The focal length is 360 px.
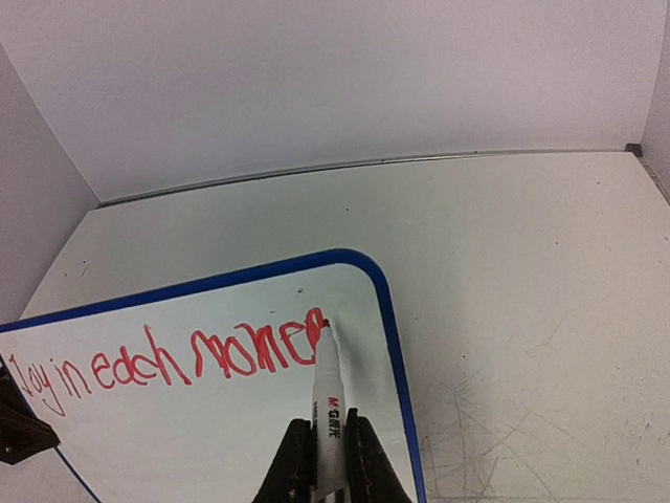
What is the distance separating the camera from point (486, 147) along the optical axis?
520 mm

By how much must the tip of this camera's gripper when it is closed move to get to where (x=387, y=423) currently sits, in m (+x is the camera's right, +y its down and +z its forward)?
(0.029, 0.038, 0.080)

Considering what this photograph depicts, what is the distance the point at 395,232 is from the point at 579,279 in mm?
224

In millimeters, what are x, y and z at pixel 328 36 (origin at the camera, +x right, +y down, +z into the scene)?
(0, -297, 434)

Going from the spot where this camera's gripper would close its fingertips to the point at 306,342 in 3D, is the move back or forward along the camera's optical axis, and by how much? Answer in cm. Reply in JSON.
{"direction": "forward", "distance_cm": 7.4}

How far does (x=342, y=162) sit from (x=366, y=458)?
557mm

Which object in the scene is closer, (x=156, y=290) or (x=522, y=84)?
(x=156, y=290)

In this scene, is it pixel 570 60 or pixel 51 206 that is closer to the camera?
pixel 570 60

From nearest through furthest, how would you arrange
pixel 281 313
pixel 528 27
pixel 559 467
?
pixel 281 313 < pixel 559 467 < pixel 528 27

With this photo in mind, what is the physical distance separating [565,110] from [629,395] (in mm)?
411

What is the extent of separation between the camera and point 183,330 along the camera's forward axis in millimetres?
171

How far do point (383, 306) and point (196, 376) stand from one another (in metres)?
0.106

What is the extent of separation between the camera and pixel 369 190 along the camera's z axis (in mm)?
500

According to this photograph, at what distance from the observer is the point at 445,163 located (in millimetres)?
500

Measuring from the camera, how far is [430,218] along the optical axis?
435mm

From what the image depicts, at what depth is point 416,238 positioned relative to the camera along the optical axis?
0.420m

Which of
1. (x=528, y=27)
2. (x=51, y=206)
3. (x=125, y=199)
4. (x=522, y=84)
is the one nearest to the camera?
(x=528, y=27)

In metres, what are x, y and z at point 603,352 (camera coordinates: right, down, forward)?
(0.259, 0.093, 0.264)

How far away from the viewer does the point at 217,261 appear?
1.578 ft

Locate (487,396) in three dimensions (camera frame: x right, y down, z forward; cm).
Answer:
(13.8, 12.4, 27.6)

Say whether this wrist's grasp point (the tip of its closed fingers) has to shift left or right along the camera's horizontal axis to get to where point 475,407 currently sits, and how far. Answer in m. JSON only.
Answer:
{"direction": "right", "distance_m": 0.124}

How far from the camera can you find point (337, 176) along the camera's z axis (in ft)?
1.776

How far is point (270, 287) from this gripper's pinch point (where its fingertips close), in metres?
0.082

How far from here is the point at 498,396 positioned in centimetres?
27.3

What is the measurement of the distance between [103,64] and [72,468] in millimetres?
613

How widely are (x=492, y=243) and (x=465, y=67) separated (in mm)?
250
